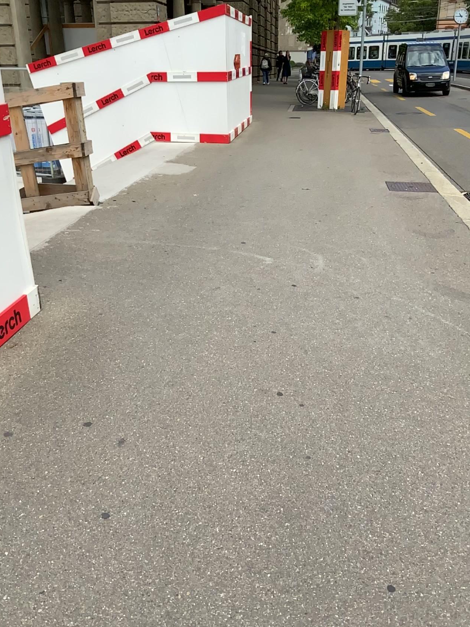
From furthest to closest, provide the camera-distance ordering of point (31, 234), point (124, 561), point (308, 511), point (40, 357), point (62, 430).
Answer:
point (31, 234), point (40, 357), point (62, 430), point (308, 511), point (124, 561)

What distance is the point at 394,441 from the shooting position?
2294 millimetres

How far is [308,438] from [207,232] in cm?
291

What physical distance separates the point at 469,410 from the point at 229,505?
117 cm

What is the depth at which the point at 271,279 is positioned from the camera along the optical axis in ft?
12.9

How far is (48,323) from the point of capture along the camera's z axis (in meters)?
3.25

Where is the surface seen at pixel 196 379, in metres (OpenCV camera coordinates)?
(-0.18, 0.30, 2.72)

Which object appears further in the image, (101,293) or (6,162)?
(101,293)

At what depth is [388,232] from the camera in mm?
4946

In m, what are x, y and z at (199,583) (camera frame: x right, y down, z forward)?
(-0.10, 0.76, 1.67)

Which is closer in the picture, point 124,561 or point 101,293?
point 124,561

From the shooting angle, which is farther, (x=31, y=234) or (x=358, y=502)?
(x=31, y=234)

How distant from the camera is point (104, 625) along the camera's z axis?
5.09 feet

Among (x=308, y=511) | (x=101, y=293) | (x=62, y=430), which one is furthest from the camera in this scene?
(x=101, y=293)

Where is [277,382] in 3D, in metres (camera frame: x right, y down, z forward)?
(0.19, 0.32, 2.70)

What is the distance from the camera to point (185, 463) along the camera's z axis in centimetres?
217

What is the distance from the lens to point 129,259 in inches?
169

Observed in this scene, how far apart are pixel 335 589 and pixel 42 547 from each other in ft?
2.87

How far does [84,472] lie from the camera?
83.2 inches

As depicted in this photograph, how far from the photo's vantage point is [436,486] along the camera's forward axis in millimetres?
2059

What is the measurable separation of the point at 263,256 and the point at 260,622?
3.06m

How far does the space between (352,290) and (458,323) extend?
2.32 feet

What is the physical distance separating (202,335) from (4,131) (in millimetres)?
1406
